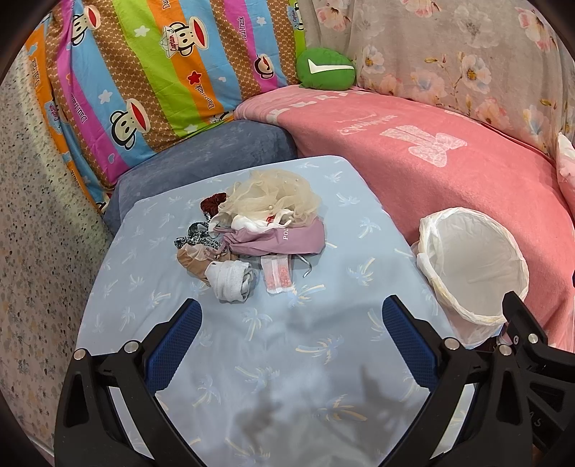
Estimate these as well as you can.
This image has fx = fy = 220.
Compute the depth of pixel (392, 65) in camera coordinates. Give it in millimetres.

802 mm

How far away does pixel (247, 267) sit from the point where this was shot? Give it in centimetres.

30.0 cm

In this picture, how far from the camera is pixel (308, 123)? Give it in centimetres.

69.0 cm

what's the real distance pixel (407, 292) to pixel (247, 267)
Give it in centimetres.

22.9 cm

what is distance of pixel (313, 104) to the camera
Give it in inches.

32.6 in

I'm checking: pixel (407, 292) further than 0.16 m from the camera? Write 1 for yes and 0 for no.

1

